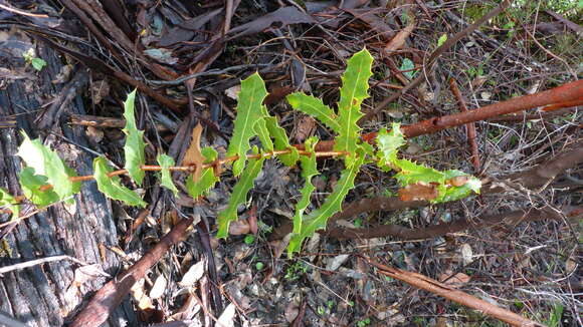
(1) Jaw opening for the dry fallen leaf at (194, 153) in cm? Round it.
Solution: 2 centimeters
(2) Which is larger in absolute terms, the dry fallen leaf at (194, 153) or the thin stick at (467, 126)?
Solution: the thin stick
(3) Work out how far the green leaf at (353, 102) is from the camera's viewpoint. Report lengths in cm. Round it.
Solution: 58 centimeters
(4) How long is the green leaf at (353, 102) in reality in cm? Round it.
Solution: 11 centimeters
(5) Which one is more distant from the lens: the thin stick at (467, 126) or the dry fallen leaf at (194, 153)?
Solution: the thin stick
